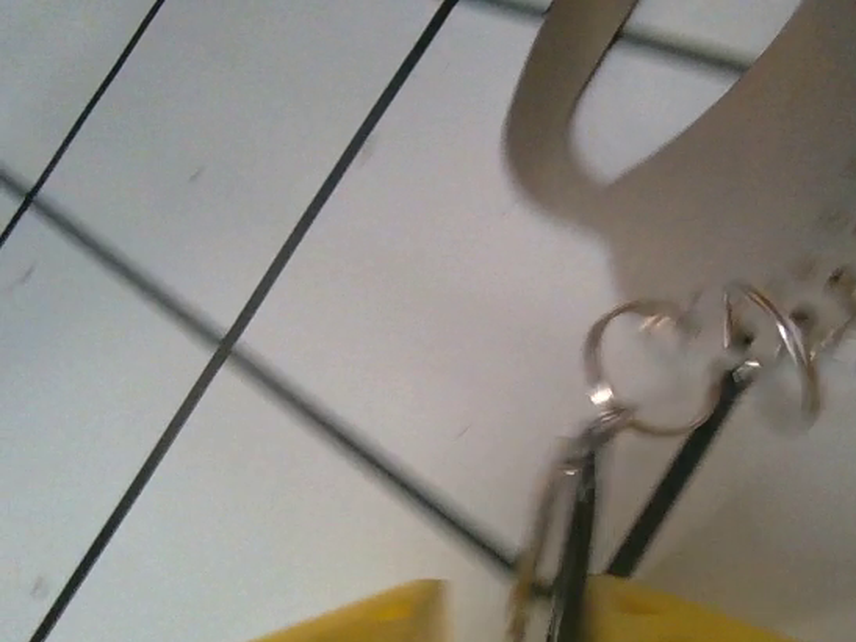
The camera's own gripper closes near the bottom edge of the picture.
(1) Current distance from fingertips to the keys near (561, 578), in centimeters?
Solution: 1.4 centimeters
